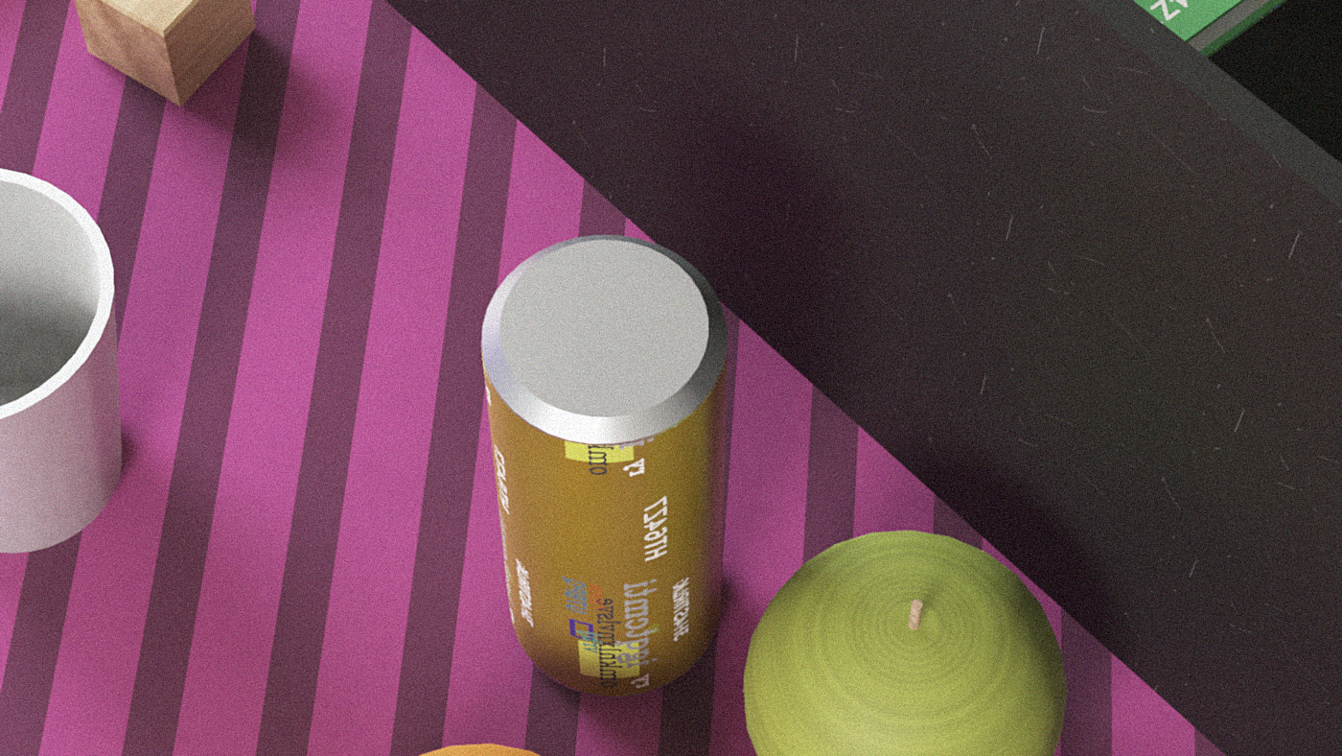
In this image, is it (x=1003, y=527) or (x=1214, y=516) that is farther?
(x=1003, y=527)

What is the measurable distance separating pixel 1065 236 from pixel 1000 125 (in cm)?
2.8

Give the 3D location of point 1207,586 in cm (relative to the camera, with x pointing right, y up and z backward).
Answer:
(12.3, -4.8, -69.6)

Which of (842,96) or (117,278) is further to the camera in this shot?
(117,278)

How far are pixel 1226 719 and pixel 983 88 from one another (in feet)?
0.607

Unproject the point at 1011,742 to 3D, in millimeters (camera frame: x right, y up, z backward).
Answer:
(77, -82, -685)

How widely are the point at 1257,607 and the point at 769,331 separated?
0.170 metres

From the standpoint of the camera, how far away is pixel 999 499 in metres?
0.753

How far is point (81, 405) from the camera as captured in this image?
722mm

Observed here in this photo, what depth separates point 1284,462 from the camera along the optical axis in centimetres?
63.4

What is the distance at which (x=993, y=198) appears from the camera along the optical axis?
0.661 metres

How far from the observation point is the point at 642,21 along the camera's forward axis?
74.2cm

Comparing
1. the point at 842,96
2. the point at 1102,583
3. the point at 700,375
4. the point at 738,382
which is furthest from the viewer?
the point at 738,382

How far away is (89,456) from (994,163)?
0.797 ft

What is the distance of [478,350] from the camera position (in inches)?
31.65

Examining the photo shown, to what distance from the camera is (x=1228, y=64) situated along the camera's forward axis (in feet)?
2.782

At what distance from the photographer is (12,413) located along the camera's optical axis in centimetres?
69.9
